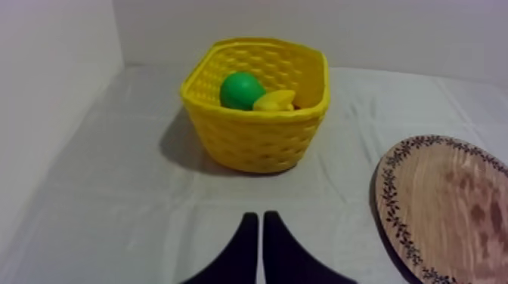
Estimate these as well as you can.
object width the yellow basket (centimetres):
17
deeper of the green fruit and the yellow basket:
green fruit
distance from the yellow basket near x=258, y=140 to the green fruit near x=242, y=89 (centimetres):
12
